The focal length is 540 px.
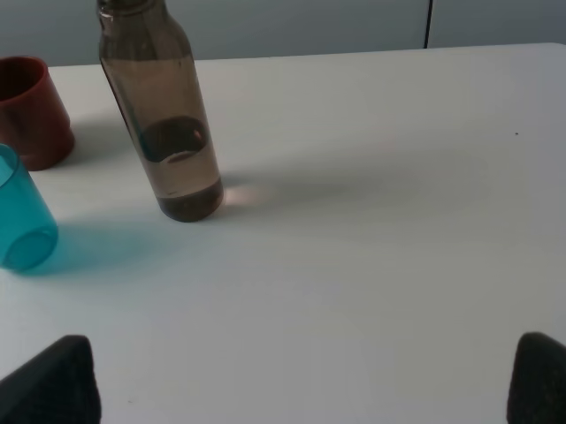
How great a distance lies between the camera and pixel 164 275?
44.6cm

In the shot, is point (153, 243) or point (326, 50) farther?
point (326, 50)

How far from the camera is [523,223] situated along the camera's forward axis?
465mm

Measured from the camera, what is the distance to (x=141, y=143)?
1.349 feet

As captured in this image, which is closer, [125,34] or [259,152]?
[125,34]

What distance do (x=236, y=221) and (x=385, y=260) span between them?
134 mm

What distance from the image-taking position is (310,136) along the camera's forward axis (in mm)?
547

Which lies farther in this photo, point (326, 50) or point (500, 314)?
point (326, 50)

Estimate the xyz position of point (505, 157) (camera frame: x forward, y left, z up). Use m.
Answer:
(0.516, -0.209, 0.053)

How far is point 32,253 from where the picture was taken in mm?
454

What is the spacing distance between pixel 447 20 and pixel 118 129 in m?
0.450

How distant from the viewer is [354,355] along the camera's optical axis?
1.291ft

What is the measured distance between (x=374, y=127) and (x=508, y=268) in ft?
0.645

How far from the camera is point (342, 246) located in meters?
0.456

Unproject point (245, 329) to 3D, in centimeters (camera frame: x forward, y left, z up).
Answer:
(41.0, 3.0, -8.9)

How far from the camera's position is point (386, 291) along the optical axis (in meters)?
0.426

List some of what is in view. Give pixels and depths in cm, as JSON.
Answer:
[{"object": "bottle", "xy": [169, 132], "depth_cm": 40.4}, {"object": "red cup", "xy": [31, 109], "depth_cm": 49.9}, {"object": "teal cup", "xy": [22, 222], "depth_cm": 43.4}]

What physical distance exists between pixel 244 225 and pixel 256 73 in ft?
0.738
